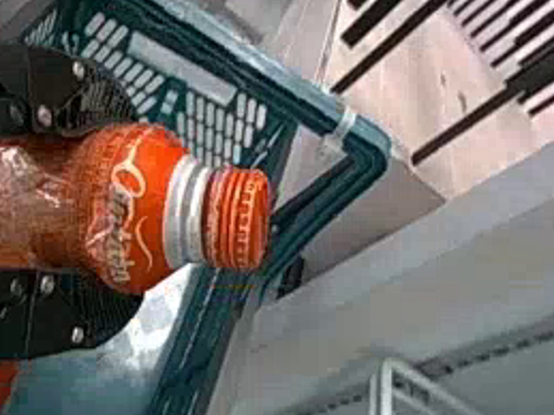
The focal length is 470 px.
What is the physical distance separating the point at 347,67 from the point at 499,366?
1.00 m

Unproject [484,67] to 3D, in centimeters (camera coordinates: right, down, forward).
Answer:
(111.3, -75.3, 245.1)

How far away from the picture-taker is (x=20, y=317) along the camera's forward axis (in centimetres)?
13.0

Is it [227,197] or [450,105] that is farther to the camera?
[450,105]

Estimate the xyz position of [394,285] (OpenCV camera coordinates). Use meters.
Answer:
(0.074, 0.049, 0.291)

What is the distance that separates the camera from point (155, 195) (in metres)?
0.14

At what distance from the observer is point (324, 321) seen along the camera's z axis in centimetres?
33.3

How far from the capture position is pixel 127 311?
0.568 feet

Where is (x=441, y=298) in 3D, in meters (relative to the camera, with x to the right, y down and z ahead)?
(0.102, 0.056, 0.286)

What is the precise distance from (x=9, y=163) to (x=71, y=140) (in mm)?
20

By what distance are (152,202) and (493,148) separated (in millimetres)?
1750

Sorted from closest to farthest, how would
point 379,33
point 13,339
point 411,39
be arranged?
point 13,339 < point 379,33 < point 411,39

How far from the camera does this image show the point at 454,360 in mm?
321

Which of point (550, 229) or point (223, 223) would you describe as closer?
point (223, 223)

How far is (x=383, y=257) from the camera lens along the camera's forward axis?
0.31 m

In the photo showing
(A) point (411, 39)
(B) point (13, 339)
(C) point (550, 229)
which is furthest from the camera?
(A) point (411, 39)

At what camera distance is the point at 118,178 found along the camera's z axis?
0.14 metres

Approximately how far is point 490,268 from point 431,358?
0.317 feet

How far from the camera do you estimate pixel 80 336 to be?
0.15m

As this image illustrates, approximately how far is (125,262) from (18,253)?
0.129 ft

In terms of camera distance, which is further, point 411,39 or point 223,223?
point 411,39

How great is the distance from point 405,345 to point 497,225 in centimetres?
12.1

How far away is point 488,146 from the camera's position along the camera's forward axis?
163.9cm
